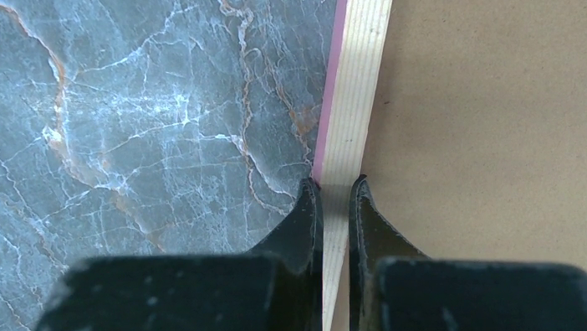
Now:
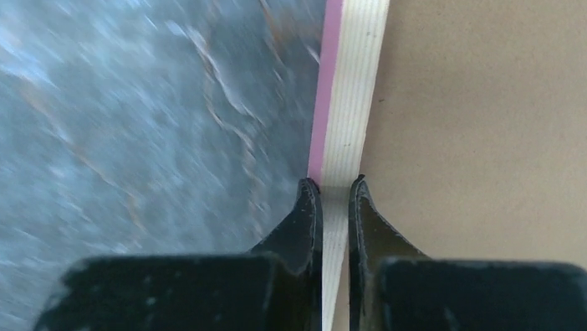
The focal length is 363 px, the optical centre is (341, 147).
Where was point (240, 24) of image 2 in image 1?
[270, 124]
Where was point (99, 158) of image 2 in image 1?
[170, 244]
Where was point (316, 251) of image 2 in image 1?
on the gripper
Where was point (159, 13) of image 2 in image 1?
[206, 127]
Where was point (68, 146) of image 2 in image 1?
[146, 237]
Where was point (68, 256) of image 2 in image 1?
hidden
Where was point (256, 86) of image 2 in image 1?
[289, 171]
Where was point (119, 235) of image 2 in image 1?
hidden
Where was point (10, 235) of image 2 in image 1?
hidden
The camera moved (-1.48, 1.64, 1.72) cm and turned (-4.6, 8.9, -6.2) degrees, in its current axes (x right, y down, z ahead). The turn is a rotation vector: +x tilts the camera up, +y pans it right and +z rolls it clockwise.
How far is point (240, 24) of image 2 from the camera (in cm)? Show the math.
Match in image 1: (270, 124)
Lens distortion: small
With the camera's turn undone = (270, 124) rotated by (4.6, -8.9, 6.2) degrees = (213, 82)
Disparity in y = 82 − 24 = 58 px
Pixels from centre = 82 − 147 = -65 px
Depth = (focal length × move down − pixels from centre × move ahead) ÷ disparity = (363 × 1.64 − (-65) × 1.72) ÷ 58 = (595.32 − (-111.8)) ÷ 58 = 707.12 ÷ 58 = 12.2 cm
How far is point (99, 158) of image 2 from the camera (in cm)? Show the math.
Match in image 1: (170, 244)
Lens distortion: small
With the camera's turn undone = (170, 244) rotated by (4.6, -8.9, 6.2) degrees = (90, 197)
Disparity in y = 197 − 158 = 39 px
Pixels from centre = 197 − 147 = 50 px
Depth = (focal length × move down − pixels from centre × move ahead) ÷ disparity = (363 × 1.64 − 50 × 1.72) ÷ 39 = (595.32 − 86) ÷ 39 = 509.32 ÷ 39 = 13.1 cm
